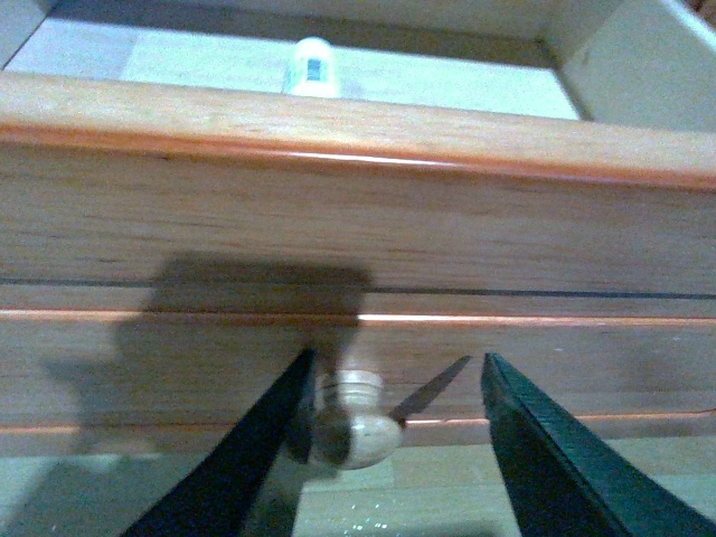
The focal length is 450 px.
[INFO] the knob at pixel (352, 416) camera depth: 10 cm
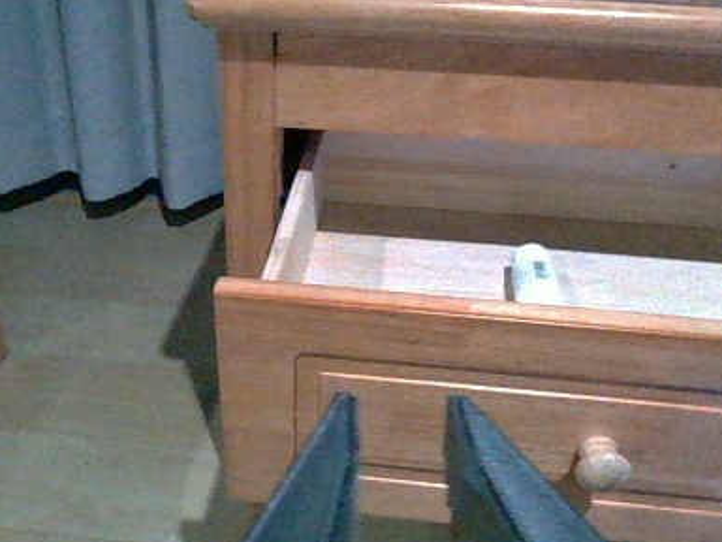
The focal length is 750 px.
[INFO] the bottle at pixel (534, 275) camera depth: 49 cm
